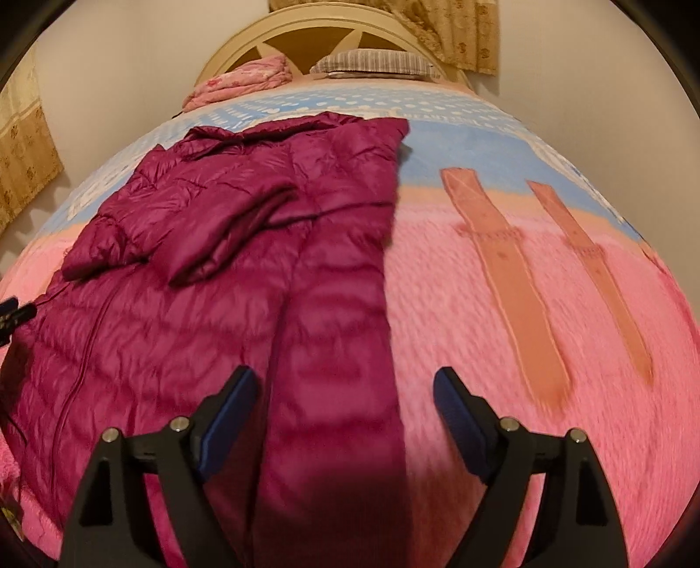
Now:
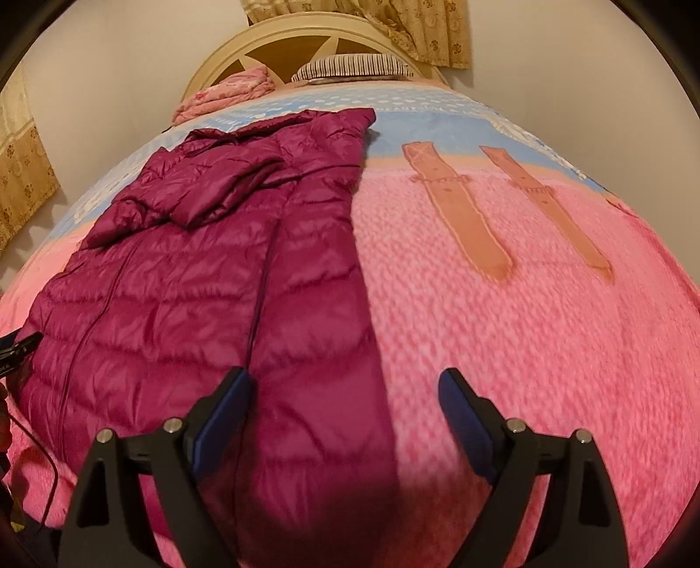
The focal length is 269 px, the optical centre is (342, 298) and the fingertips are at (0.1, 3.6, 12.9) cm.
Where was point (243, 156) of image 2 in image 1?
[244, 180]
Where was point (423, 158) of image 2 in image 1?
[467, 194]
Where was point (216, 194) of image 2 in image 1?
[204, 242]
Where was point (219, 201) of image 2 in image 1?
[208, 253]
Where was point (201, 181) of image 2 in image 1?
[188, 215]
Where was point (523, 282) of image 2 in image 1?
[576, 410]
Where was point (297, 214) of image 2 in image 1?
[312, 288]
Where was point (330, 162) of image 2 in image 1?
[357, 198]
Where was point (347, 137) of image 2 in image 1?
[378, 160]
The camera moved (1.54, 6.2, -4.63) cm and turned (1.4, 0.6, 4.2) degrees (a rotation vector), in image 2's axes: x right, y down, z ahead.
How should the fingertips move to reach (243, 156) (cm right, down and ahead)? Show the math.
Match in image 1: (244, 180)
Lens distortion: too large to triangulate
Estimated depth ≈ 25.6 cm
Right of the camera ≈ -11.1 cm
Down from the camera ≈ -15.9 cm
Offset = (right, down, depth) - fingertips = (-11.1, -15.9, 25.6) - (0.1, 3.6, 12.9) = (-11.2, -19.5, 12.7) cm
If I closed now, would that point be between the fingertips? no
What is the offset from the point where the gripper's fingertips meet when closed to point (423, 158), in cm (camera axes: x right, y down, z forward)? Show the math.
Match in image 1: (467, 194)
Lens distortion: too large to triangulate
Estimated depth ≈ 27.1 cm
Right of the camera ≈ 9.3 cm
Down from the camera ≈ -16.2 cm
Offset = (right, down, depth) - fingertips = (9.3, -16.2, 27.1) - (0.1, 3.6, 12.9) = (9.2, -19.8, 14.2) cm
If I closed now, would that point be between the fingertips? no
